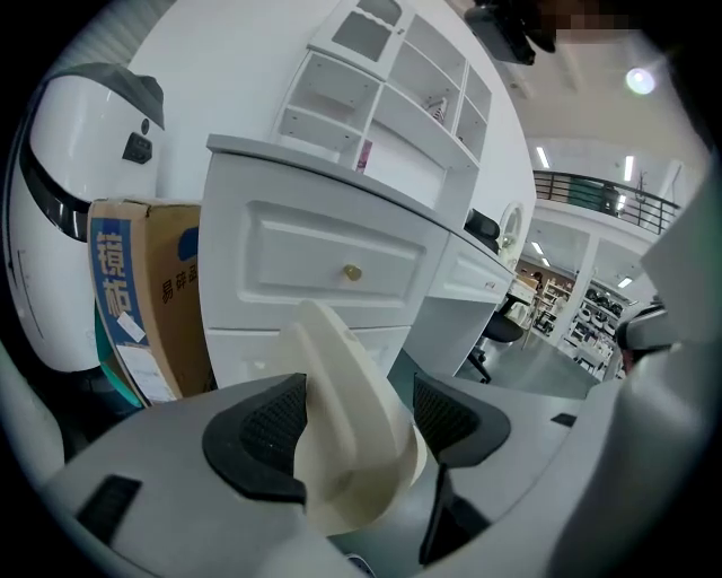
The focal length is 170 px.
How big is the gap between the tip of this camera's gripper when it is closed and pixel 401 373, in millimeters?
1014

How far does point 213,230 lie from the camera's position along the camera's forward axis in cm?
15.2

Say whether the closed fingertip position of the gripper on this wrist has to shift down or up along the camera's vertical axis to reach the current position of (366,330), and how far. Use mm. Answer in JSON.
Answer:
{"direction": "down", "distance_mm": 26}

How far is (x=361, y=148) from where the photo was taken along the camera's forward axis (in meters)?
0.48

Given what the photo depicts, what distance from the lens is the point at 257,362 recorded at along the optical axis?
24.1cm

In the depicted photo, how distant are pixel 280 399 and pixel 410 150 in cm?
118.6

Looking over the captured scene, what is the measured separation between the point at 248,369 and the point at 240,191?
0.868 feet

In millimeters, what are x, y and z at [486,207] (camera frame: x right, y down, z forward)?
(1135, -739, 1255)

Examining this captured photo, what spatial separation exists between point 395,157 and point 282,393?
43.33 inches

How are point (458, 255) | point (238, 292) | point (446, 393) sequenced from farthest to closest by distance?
point (458, 255) > point (238, 292) > point (446, 393)

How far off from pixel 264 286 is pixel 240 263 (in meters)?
0.04

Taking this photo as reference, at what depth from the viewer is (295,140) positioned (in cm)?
58.6

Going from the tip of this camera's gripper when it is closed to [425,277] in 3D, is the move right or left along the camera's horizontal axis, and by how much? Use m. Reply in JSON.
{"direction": "right", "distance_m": 0.122}

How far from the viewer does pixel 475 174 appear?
78.3 cm

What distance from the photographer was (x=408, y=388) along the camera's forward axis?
34.02 inches

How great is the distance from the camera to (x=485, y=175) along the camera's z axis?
1.10 meters

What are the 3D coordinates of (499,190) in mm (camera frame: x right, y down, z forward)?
(1330, -953, 1245)

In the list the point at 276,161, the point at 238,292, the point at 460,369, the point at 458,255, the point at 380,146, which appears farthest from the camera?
the point at 460,369

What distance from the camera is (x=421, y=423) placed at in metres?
0.08

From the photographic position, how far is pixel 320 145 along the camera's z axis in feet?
1.92

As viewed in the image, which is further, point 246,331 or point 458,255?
point 458,255

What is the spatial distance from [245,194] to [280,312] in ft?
0.52

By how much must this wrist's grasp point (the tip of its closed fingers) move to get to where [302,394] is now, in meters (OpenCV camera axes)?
(-0.042, 0.009, -0.023)

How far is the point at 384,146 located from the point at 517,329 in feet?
4.62

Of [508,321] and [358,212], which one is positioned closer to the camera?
[358,212]

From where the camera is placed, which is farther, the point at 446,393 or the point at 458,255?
the point at 458,255

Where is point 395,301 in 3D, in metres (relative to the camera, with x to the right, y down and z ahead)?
(0.065, 0.026, 0.322)
